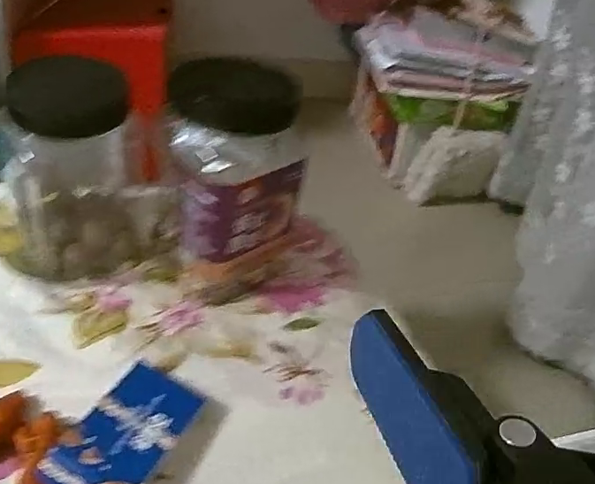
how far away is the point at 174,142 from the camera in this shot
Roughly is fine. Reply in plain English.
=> The camera is 0.36 m from the point at 174,142.
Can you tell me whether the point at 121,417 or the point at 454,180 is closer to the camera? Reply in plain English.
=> The point at 121,417, it seems.
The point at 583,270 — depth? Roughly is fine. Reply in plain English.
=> The camera is 0.65 m from the point at 583,270.
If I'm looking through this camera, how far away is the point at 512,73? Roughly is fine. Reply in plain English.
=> I'd estimate 0.91 m.
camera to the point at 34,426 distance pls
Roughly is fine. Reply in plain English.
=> Estimated at 0.29 m.
